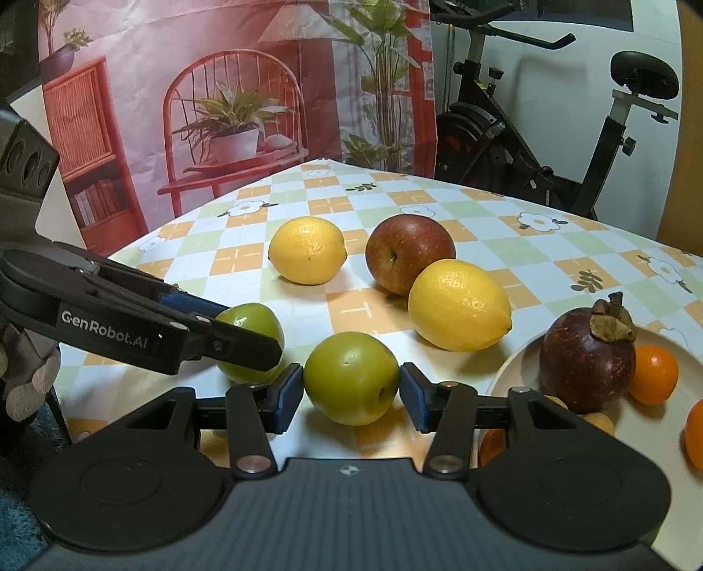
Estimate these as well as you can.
measured depth of the surface at <594, 394> = 0.116 m
the bowl located at <519, 365> camera depth = 0.160 m
the surface at <393, 312> compared to the lighter green fruit located at <352, 378>, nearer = the lighter green fruit located at <352, 378>
sensor-to-surface at <338, 304> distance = 0.249 m
3D distance between the bowl located at <519, 365> and the surface at <594, 394> = 0.049 m
the surface at <522, 395> range from camera = 0.081 m
nearer to lens (the surface at <329, 149> / the surface at <219, 76>) = the surface at <219, 76>
depth to the surface at <376, 313> = 0.237 m
